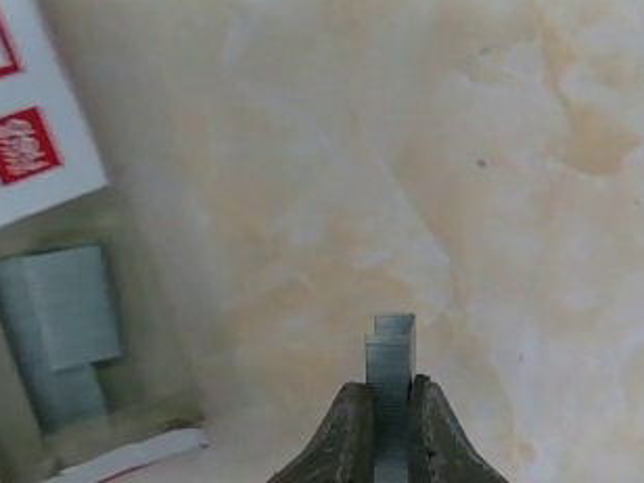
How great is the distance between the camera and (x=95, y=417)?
158mm

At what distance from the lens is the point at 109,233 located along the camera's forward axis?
0.509 feet

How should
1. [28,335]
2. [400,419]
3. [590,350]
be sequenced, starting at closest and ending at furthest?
[400,419]
[28,335]
[590,350]

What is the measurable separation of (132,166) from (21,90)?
2.8cm

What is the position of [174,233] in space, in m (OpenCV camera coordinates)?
(-0.027, -0.001, 0.160)

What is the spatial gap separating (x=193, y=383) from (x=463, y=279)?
62mm

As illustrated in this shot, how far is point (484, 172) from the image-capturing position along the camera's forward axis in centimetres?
17.6

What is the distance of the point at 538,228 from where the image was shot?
0.184m

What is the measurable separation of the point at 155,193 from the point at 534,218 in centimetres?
8.3

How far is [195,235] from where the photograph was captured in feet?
0.528

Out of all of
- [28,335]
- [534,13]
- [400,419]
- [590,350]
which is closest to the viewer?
[400,419]

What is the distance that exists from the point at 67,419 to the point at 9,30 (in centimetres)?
7.0

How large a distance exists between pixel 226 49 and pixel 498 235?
0.071 m

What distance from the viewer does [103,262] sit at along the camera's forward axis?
152 mm

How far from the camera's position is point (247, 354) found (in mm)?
170

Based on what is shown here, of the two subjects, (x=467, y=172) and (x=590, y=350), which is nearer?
(x=467, y=172)

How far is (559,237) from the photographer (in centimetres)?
18.6

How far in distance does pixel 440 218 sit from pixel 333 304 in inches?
1.15

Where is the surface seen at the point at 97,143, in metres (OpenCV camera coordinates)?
(-0.039, -0.017, 0.152)

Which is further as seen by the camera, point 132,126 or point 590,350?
point 590,350

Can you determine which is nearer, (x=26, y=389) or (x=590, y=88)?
(x=26, y=389)

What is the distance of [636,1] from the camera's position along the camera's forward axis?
0.580 feet

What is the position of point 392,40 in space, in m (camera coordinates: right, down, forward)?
(0.014, -0.039, 0.163)
